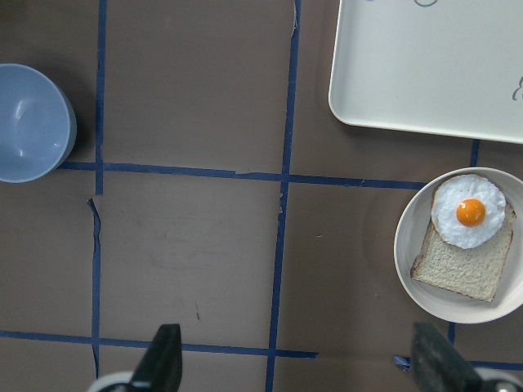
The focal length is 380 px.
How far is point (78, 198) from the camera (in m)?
0.493
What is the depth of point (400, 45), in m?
0.470
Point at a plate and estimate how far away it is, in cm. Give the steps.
Pixel: (451, 306)
Edge pixels: (458, 170), (458, 322)
Size in pixels = 322 - 170 = 152 px
Actual size ≈ 19.3 cm
Depth = focal length · actual size / size in pixels = 380 · 19.3 / 152 = 48.2 cm
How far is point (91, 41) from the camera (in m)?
0.472
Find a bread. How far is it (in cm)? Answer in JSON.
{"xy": [469, 273], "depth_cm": 48.1}
